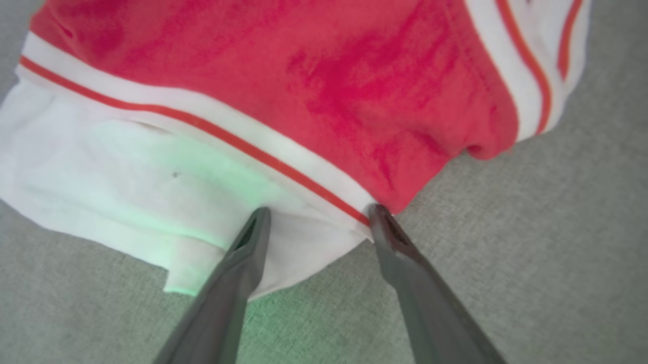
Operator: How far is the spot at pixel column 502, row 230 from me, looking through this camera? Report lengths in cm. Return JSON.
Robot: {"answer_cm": 9}
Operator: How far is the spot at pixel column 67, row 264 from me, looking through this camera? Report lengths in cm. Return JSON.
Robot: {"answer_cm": 12}
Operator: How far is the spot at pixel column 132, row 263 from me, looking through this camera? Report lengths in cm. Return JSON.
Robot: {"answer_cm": 11}
